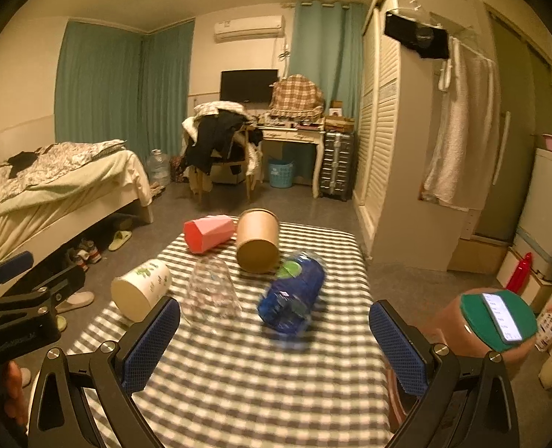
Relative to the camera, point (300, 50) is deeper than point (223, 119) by 0.61 meters.
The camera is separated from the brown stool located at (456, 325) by 0.33 meters.
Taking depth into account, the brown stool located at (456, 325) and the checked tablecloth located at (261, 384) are 0.42 meters apart.
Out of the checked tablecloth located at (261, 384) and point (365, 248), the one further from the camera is point (365, 248).
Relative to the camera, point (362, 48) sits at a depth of 1.92 meters.
